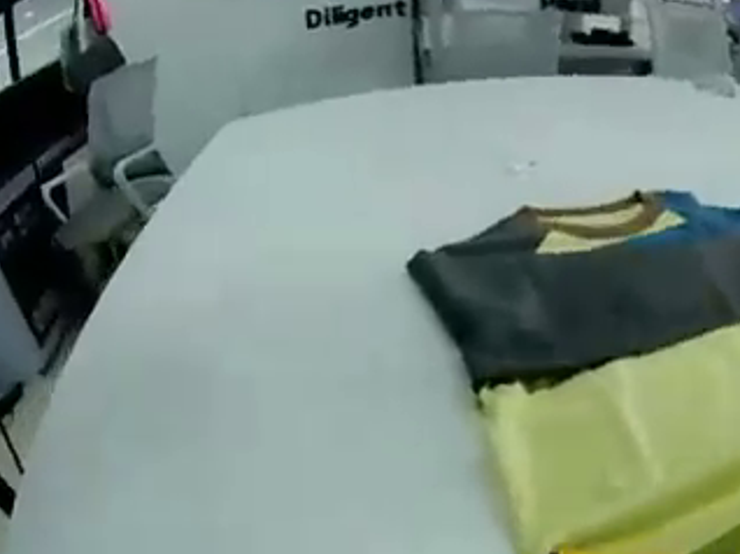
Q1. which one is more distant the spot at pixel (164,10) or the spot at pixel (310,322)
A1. spot at pixel (164,10)

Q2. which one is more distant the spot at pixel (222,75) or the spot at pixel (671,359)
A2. spot at pixel (222,75)

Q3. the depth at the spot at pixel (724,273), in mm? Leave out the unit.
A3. 297

